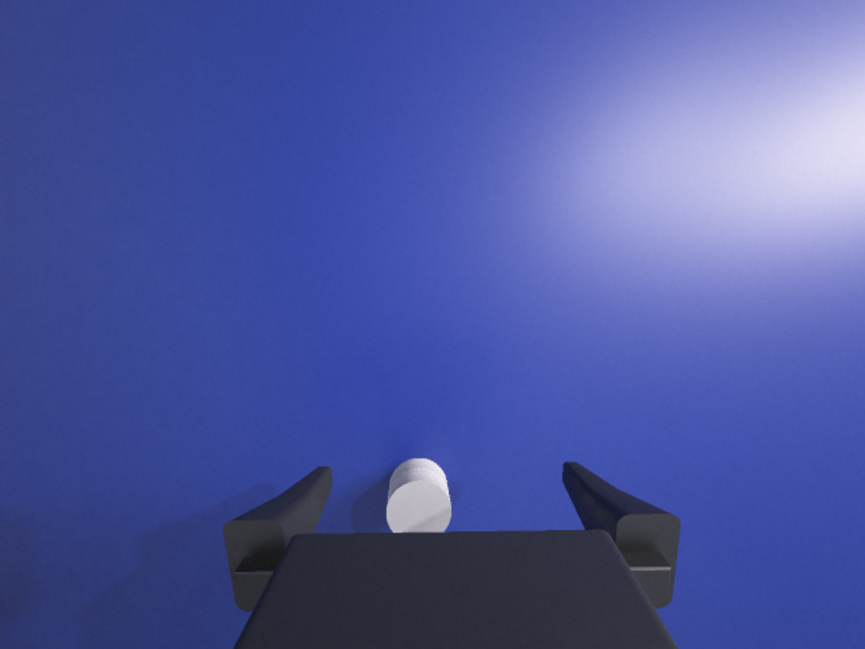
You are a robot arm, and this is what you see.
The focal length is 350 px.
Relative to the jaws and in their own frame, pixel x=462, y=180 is 1 cm right, 13 cm up and 6 cm forward.
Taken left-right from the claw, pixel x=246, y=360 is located 10 cm left.
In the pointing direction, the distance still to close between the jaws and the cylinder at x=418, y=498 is 2 cm.
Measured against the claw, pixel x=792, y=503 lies right.
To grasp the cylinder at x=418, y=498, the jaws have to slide left.
